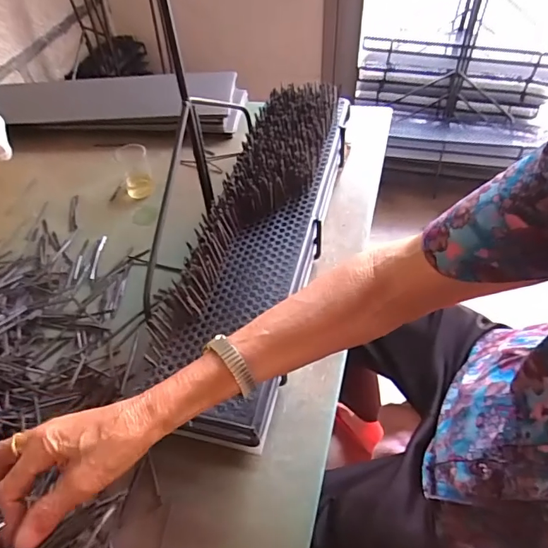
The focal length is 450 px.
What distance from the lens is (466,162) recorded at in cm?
161.1

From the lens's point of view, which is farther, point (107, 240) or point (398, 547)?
point (107, 240)

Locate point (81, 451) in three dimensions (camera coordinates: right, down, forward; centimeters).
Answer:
(-14.4, 13.2, 31.6)

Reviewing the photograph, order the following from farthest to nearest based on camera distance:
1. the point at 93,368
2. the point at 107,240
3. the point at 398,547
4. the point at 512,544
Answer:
the point at 107,240, the point at 93,368, the point at 398,547, the point at 512,544

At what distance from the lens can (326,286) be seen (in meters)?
0.394

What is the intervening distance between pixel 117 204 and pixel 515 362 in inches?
26.23

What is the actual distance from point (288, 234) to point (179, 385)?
29.6 cm

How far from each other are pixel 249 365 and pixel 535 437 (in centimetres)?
21.7

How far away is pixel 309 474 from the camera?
18.43 inches

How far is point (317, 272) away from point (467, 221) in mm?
351

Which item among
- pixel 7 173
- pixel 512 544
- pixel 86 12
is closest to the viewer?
pixel 512 544

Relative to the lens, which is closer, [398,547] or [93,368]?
[398,547]

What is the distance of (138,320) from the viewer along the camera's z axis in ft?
2.015

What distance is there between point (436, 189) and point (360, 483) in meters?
1.345

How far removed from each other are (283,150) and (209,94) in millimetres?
503

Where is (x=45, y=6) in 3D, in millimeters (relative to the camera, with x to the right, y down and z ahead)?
(-689, -793, 1351)

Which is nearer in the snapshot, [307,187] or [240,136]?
[307,187]

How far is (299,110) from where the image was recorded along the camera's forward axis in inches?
28.69

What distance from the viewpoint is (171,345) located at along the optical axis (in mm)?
499

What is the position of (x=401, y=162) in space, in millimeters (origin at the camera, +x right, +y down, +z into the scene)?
(420, -369, 1582)

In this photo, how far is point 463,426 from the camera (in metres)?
0.445

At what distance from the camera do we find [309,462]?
47.7cm

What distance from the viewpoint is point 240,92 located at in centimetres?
96.6
